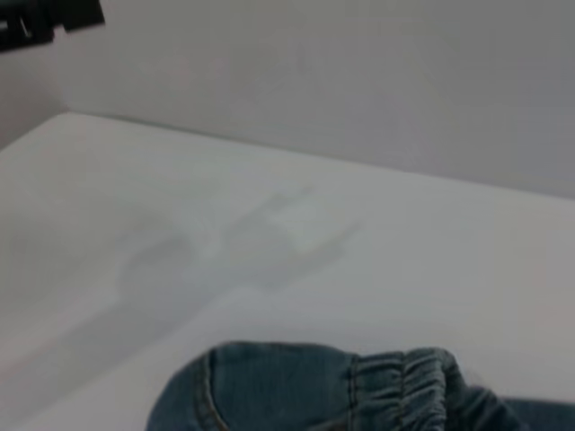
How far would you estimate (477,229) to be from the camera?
36.9 cm

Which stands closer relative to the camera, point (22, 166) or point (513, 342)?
point (513, 342)

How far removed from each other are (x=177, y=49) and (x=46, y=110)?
14.74 inches

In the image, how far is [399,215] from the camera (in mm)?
404

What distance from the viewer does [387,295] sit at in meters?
0.347

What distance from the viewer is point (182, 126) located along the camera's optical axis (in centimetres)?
60.8

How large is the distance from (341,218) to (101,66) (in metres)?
0.377

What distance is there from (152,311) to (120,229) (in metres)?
0.127

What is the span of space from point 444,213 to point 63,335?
11.63 inches

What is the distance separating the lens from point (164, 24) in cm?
51.3

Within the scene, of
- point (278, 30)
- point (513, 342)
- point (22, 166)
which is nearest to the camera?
point (513, 342)

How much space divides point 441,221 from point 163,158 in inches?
12.77

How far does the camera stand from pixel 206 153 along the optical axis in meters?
0.566

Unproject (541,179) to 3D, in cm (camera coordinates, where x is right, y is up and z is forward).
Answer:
(16.5, 2.5, 36.7)

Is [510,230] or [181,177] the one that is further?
[181,177]

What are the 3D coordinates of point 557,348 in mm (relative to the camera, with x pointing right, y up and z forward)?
(138, -69, 287)

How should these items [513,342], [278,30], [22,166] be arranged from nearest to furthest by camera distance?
[513,342] → [278,30] → [22,166]

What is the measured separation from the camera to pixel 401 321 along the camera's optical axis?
0.329 meters

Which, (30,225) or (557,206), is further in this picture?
(30,225)

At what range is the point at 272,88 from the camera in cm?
47.5

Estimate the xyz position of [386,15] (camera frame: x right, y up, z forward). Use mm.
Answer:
(61, 132, 358)

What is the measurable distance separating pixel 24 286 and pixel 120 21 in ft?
0.901

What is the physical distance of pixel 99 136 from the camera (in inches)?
26.99
